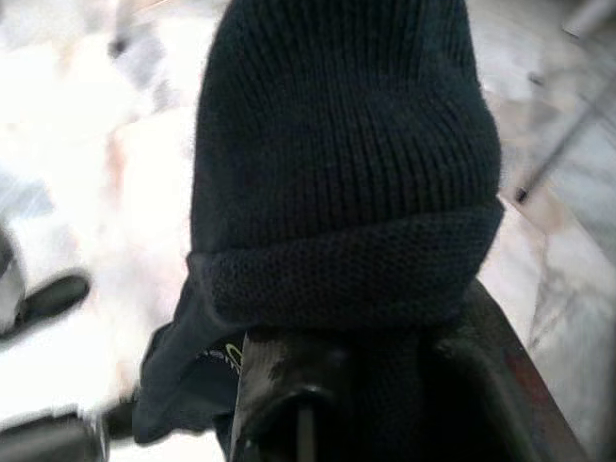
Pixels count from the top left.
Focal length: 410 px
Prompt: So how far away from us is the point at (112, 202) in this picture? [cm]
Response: 84.9 centimeters

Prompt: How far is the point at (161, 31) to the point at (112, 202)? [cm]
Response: 45.5 centimeters

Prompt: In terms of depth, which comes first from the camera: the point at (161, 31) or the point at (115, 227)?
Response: the point at (115, 227)

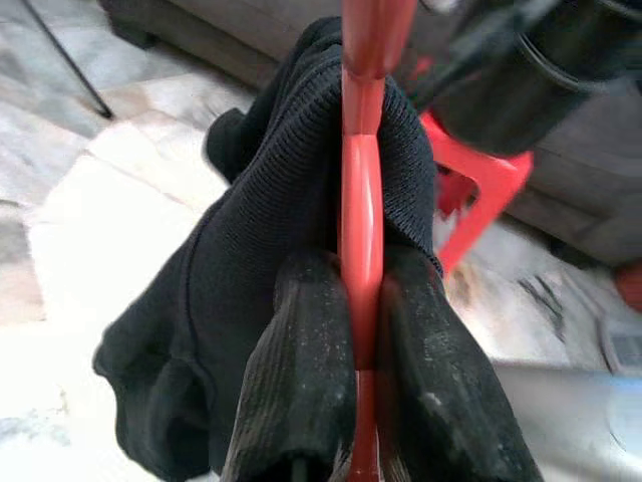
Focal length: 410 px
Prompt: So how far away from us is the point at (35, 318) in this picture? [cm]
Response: 76.1 centimeters

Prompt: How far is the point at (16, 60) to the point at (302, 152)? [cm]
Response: 133.4 centimeters

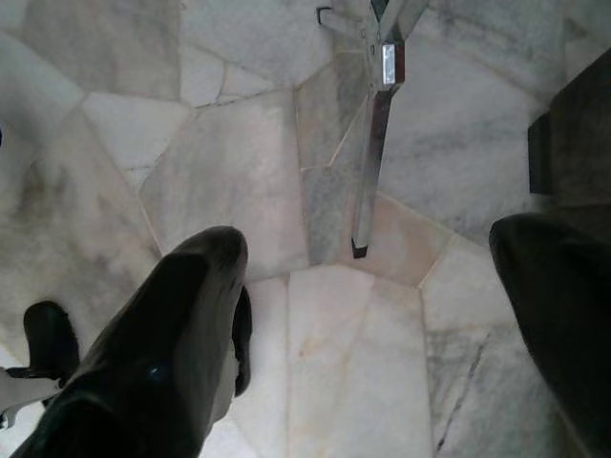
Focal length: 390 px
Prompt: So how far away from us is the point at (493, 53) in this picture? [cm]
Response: 67.3 centimeters

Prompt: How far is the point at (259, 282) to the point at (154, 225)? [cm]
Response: 20.0 centimeters

